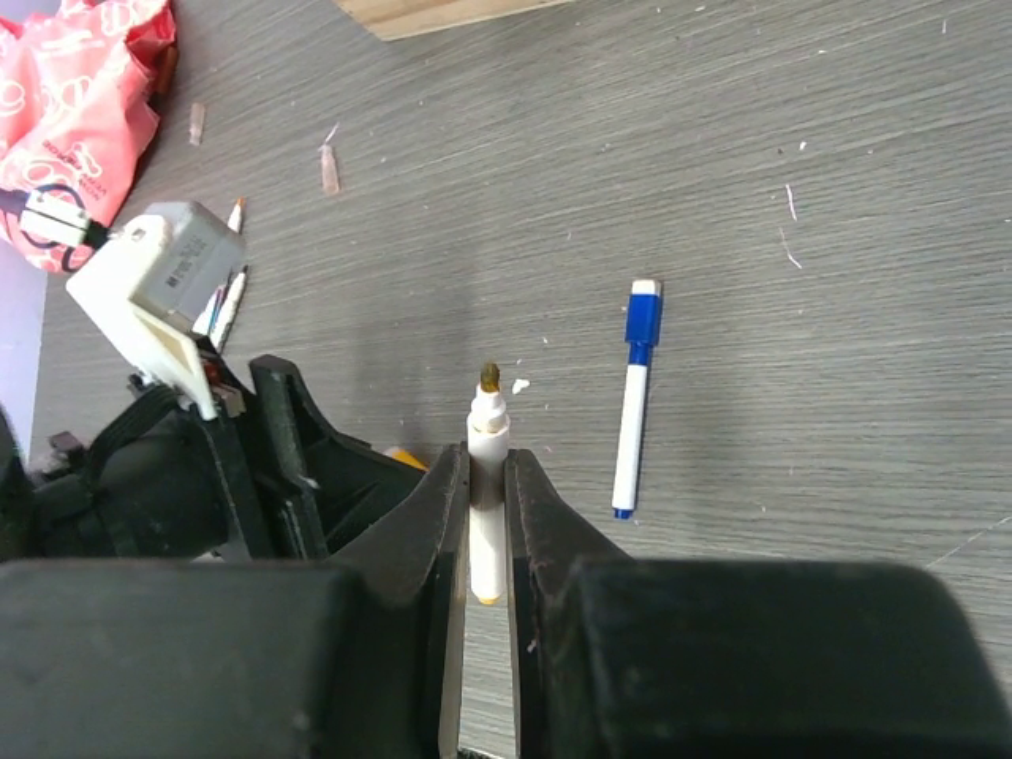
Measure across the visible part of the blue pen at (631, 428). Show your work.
Physical span ≈ 11.0 cm
Opposite edges: (621, 519), (648, 280)
Span in the image = √((648 − 621)² + (519 − 280)²) = 241 px
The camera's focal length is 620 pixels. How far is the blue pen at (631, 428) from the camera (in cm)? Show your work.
Distance from the camera = focal length × physical span / span in the image = 620 × 11.0 / 241 = 28.3 cm
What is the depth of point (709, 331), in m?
0.279
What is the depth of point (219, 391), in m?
0.223
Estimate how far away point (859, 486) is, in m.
0.241
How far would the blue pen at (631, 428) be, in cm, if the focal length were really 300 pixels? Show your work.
Distance from the camera = focal length × physical span / span in the image = 300 × 11.0 / 241 = 13.7 cm
